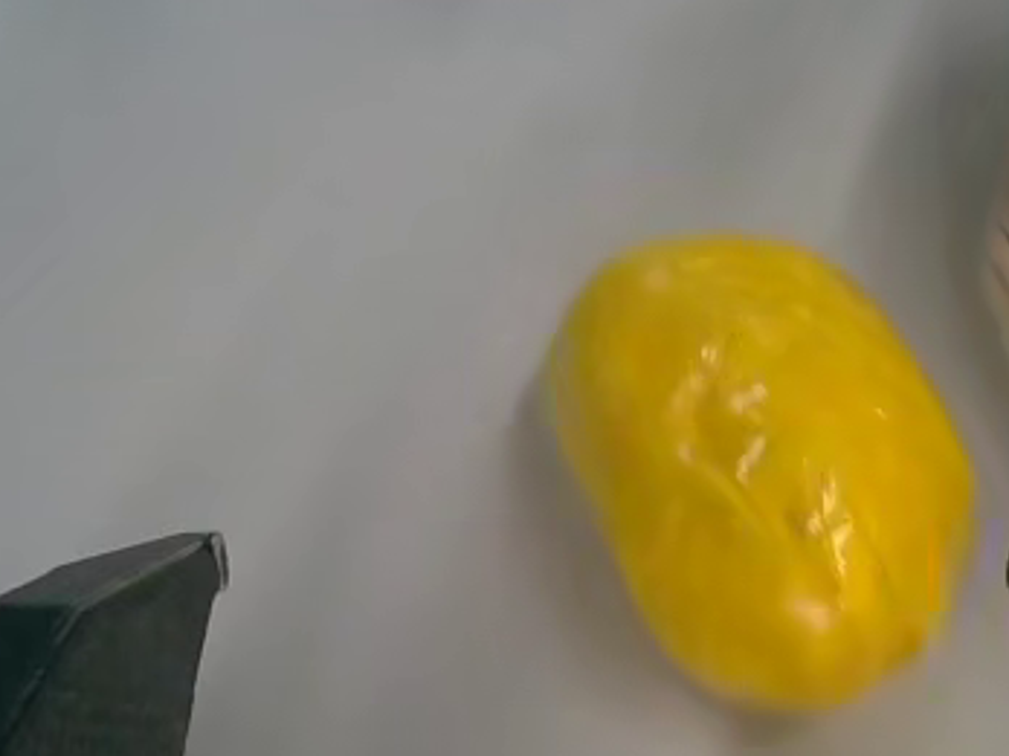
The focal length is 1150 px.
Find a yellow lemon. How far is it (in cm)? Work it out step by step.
Location: (766, 456)
Opposite edges: (662, 241), (873, 680)
Span in the image = √((873 - 662)² + (680 - 241)²) = 487 px
Real span ≈ 7.0 cm
Depth = focal length × real span / span in the image = 1150 × 7.0 / 487 = 16.5 cm
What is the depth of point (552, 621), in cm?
19.0
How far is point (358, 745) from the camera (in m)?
0.18
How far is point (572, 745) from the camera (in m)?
0.18
